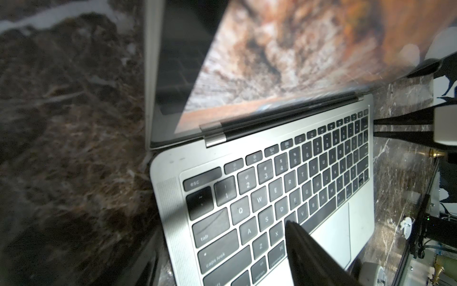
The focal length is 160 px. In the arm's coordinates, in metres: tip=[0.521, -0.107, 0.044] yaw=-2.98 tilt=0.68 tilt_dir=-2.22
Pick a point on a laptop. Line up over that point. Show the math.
Laptop: at (262, 158)
Spot straight below the gripper: (215, 220)
Error right in the image ≈ 0.044 m
Error up in the image ≈ 0.035 m
Image right, in the arm's axes = (cos(yaw), sin(yaw)) = (cos(-2.98), sin(-2.98)) = (-0.987, -0.161)
Image up, in the arm's axes = (-sin(yaw), cos(yaw)) = (0.161, -0.987)
Move = error right * image right + error up * image up = 0.044 * (-0.987, -0.161) + 0.035 * (0.161, -0.987) = (-0.038, -0.042) m
New position = tip + move = (0.521, -0.107) + (-0.038, -0.042) = (0.483, -0.149) m
Length of the move = sqrt((-0.038)^2 + (-0.042)^2) = 0.057 m
Lined up to begin with (within 0.02 m)? 0.057 >= 0.02, so no
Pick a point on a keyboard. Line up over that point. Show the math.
Keyboard: at (295, 180)
Spot straight below the gripper: (215, 220)
Error right in the image ≈ 0.087 m
Error up in the image ≈ 0.012 m
Image right, in the arm's axes = (cos(yaw), sin(yaw)) = (cos(-2.98), sin(-2.98)) = (-0.987, -0.161)
Image up, in the arm's axes = (-sin(yaw), cos(yaw)) = (0.161, -0.987)
Move = error right * image right + error up * image up = 0.087 * (-0.987, -0.161) + 0.012 * (0.161, -0.987) = (-0.084, -0.026) m
New position = tip + move = (0.521, -0.107) + (-0.084, -0.026) = (0.437, -0.133) m
Length of the move = sqrt((-0.084)^2 + (-0.026)^2) = 0.088 m
Lined up to begin with (within 0.02 m)? 0.088 >= 0.02, so no
